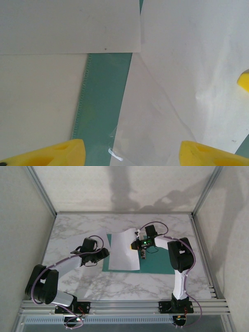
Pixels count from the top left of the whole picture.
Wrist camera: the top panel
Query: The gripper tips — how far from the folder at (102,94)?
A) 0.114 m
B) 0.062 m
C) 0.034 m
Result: B
